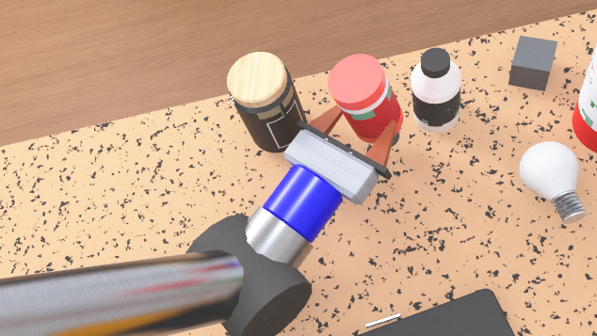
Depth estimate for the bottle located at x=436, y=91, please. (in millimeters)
702
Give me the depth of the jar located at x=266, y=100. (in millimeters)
700
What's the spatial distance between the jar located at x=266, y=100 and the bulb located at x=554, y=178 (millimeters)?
307
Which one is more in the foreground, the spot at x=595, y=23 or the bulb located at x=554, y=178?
bulb located at x=554, y=178
